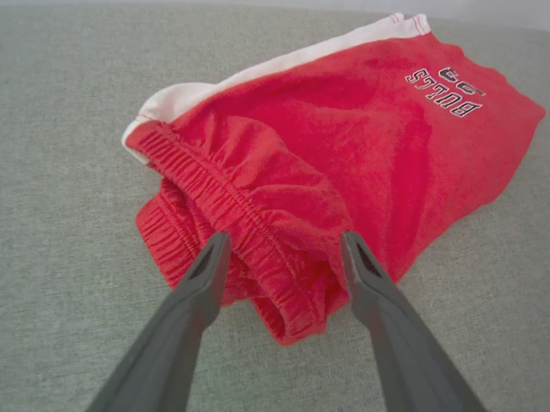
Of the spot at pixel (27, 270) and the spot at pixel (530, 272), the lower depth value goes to the spot at pixel (27, 270).
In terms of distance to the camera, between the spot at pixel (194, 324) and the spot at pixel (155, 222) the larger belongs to the spot at pixel (155, 222).
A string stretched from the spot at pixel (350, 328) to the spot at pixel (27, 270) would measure seventeen centimetres.
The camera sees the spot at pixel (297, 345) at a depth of fourteen centimetres.
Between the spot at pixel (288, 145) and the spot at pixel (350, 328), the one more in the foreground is the spot at pixel (350, 328).
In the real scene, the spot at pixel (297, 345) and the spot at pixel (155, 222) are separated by nine centimetres, point to point.
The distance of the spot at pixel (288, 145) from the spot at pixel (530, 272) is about eighteen centimetres.
